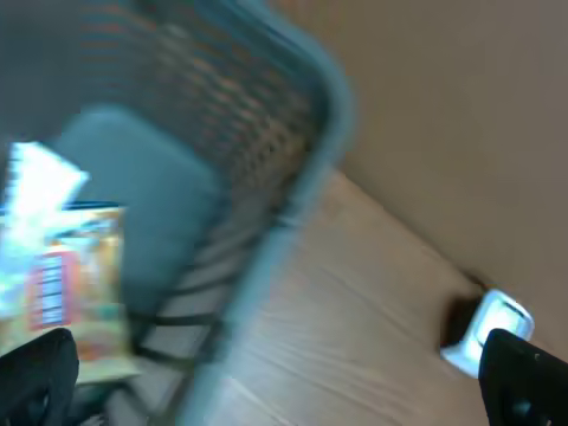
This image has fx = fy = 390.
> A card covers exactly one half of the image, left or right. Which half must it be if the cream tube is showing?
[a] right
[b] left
[a]
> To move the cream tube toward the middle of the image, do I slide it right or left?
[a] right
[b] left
[a]
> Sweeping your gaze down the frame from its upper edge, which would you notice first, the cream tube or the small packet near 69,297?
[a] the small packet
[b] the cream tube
[b]
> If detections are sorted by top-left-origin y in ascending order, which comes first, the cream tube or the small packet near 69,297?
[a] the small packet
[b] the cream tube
[b]
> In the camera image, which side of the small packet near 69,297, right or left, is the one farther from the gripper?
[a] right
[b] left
[b]
